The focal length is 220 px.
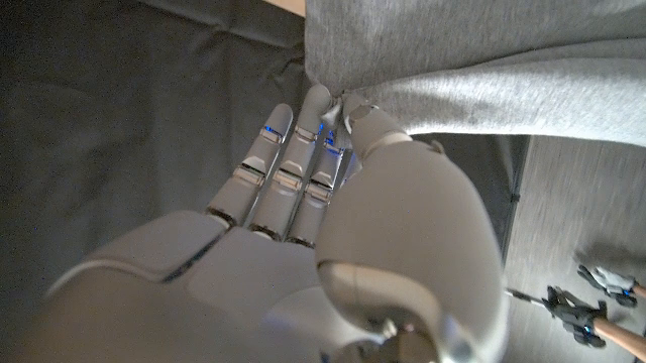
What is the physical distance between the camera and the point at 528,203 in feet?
4.49

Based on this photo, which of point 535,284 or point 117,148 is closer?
point 117,148

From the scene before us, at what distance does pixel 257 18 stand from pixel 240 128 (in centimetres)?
13.5

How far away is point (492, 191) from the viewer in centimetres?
68.1

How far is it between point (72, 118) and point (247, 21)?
0.718ft

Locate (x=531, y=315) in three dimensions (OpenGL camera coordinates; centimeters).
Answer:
(130.9, -73.1, -137.9)

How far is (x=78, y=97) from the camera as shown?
0.755ft

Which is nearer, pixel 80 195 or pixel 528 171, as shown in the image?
pixel 80 195

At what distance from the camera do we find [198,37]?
0.884ft

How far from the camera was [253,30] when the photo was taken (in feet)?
0.97

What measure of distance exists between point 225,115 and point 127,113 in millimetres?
102

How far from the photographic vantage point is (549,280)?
4.372ft

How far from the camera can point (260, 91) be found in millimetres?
314

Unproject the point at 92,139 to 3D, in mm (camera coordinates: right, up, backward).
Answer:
(-244, 47, -241)

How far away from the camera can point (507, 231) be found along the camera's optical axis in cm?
75.4

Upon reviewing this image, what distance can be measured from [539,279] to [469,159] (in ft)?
4.37

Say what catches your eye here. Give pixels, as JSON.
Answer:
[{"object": "cloth", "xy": [474, 71]}]

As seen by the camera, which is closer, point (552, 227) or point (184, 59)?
point (184, 59)
